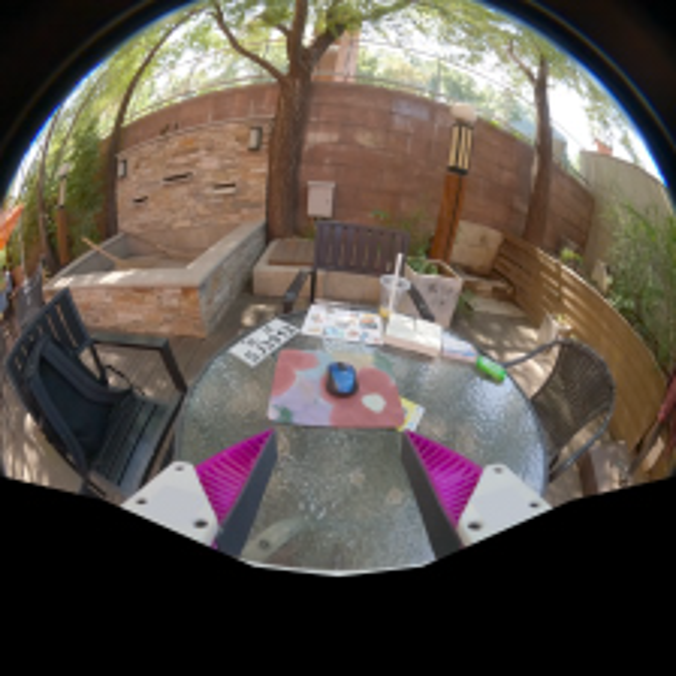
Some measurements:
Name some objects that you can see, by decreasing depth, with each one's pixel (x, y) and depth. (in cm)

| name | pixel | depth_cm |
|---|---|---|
| black metal chair | [354, 248] | 130.9 |
| clear plastic cup | [390, 285] | 71.8 |
| white book | [411, 333] | 67.1 |
| green marker | [484, 366] | 60.6 |
| blue computer mouse | [342, 381] | 51.0 |
| colorful mouse pad | [297, 396] | 49.7 |
| yellow paper | [411, 411] | 49.3 |

